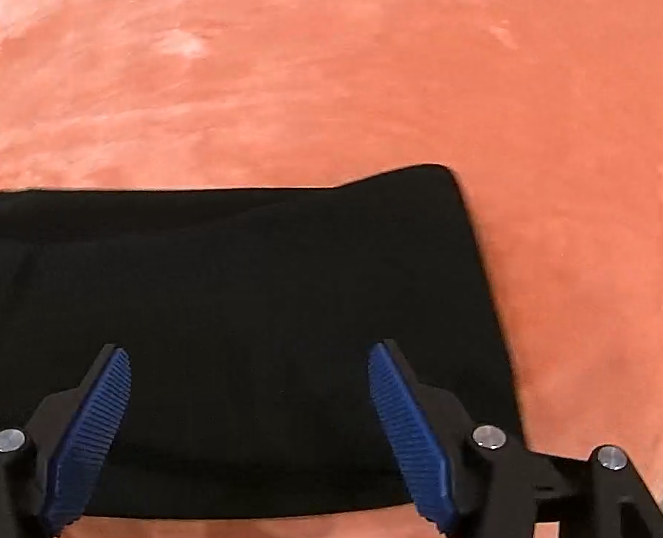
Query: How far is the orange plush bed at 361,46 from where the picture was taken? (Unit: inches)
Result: approximately 14.8 in
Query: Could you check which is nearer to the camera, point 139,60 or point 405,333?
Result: point 405,333
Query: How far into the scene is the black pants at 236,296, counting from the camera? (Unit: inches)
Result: approximately 9.4 in
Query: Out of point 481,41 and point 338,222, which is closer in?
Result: point 338,222
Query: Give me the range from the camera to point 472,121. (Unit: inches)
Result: approximately 12.4 in
